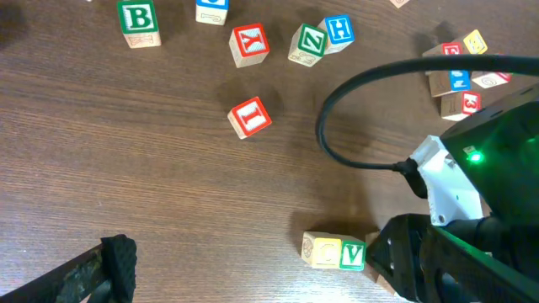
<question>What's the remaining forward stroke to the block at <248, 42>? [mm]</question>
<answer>216</answer>
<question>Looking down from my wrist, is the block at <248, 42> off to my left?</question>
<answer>Yes</answer>
